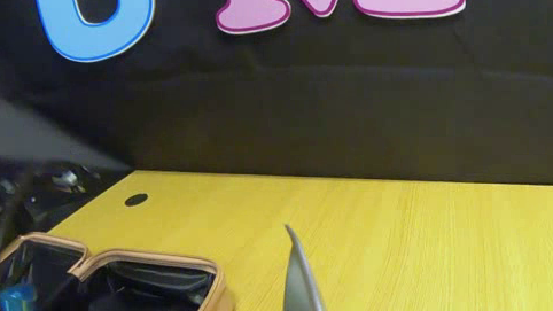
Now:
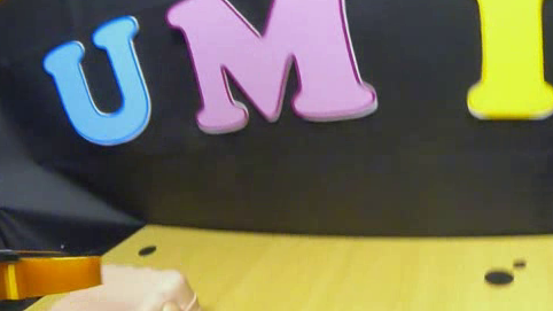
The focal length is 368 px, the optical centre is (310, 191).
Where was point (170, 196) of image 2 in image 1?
[168, 132]
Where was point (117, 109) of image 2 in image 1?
[110, 15]
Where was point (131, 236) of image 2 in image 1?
[115, 184]
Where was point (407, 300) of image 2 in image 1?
[496, 249]
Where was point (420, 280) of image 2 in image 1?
[504, 232]
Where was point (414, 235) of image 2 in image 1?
[484, 180]
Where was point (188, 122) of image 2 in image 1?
[204, 25]
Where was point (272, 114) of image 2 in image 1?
[325, 8]
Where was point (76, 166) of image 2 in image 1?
[53, 100]
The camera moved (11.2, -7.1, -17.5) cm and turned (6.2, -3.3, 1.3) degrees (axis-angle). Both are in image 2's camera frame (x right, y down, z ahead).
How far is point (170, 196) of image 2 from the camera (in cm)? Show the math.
Same point in image 1: (168, 132)
Lens distortion: too large to triangulate
Depth ≈ 87.3 cm
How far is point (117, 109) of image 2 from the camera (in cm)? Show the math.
Same point in image 1: (110, 15)
Lens distortion: too large to triangulate
Depth ≈ 73.2 cm
